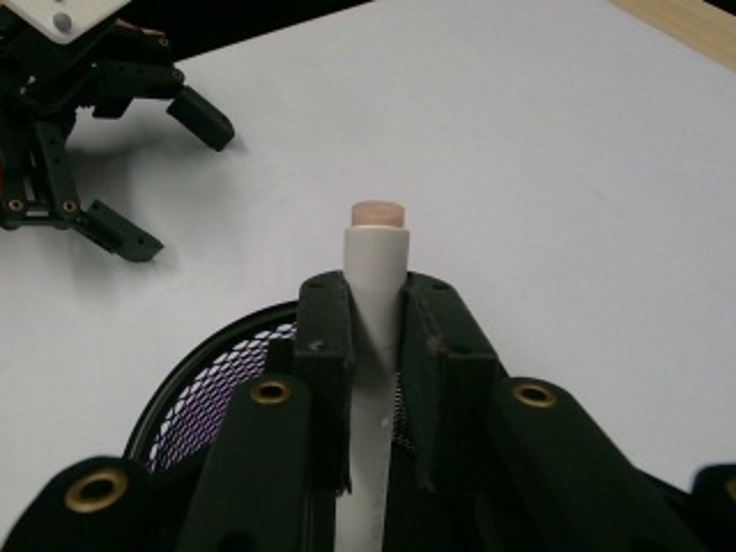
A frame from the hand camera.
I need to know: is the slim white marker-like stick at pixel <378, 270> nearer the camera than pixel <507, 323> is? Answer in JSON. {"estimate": true}
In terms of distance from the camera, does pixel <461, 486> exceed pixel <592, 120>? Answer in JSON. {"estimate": false}
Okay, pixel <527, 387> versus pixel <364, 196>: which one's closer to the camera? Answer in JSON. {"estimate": "pixel <527, 387>"}
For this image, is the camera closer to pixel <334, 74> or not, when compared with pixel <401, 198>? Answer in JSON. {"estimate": false}
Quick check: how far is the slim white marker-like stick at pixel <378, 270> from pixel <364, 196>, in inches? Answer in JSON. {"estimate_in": 7.6}
